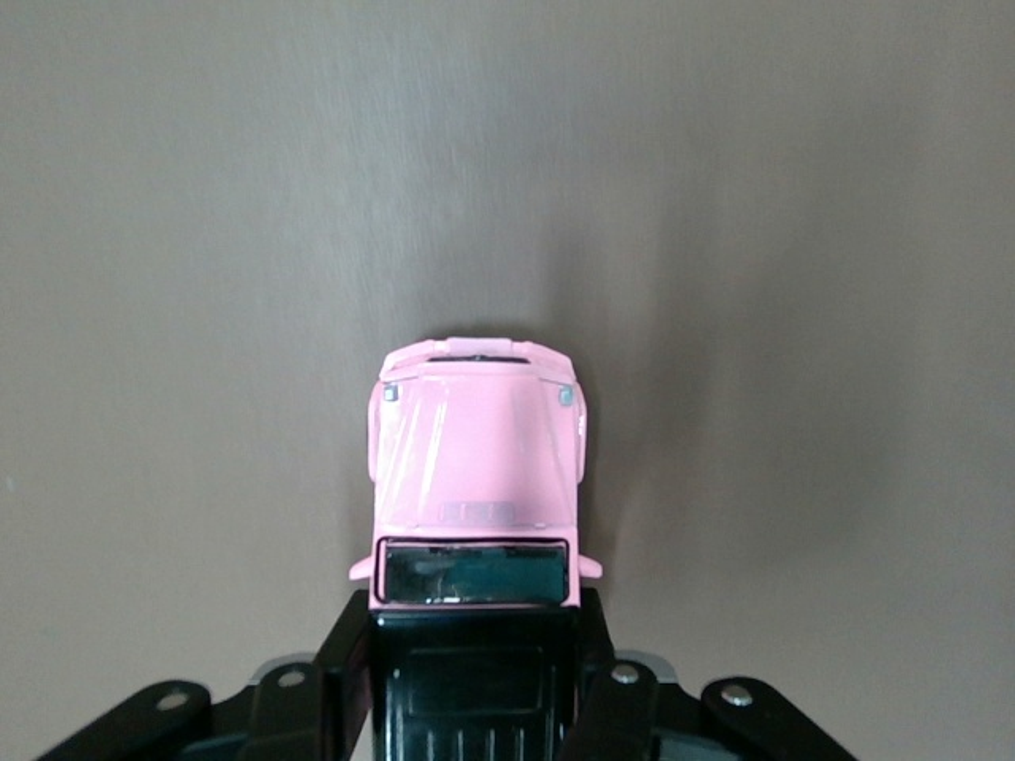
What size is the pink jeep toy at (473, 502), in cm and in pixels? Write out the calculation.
Real size ≈ 6.1 cm
Endpoints: (470, 338), (475, 604)
Size in pixels = sqrt((475 - 470)^2 + (604 - 338)^2) = 266 px
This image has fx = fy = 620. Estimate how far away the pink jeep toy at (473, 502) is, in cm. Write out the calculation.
Distance from the camera = focal length * real size / size in pixels = 620 * 6.1 / 266 = 14.2 cm
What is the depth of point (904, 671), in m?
0.171
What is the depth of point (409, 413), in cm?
13.5
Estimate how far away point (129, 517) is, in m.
0.168
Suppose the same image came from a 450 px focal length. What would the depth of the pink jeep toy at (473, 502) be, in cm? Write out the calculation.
Distance from the camera = focal length * real size / size in pixels = 450 * 6.1 / 266 = 10.3 cm
